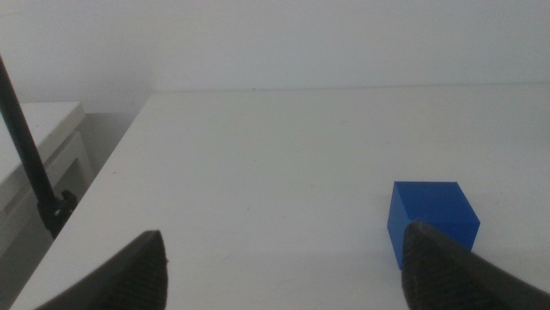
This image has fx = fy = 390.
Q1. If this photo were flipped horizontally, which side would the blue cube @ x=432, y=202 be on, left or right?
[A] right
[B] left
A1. B

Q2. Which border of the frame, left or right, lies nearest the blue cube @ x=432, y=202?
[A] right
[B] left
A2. A

